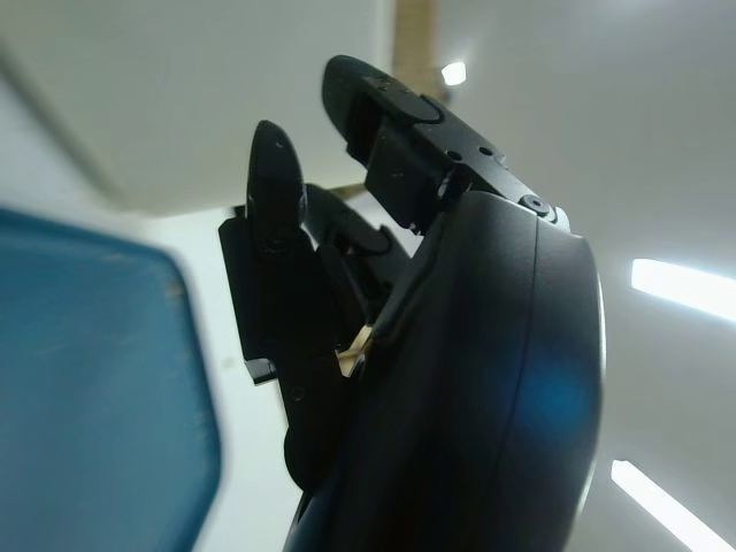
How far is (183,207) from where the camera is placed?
233mm

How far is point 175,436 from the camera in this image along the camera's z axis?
22.1 cm

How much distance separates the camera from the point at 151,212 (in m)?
0.226

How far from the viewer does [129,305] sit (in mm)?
198

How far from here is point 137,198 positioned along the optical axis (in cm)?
21.1

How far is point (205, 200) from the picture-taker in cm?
23.3

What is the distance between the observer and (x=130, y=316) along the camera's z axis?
19.8cm

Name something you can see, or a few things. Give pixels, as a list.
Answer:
- tray [93,390]
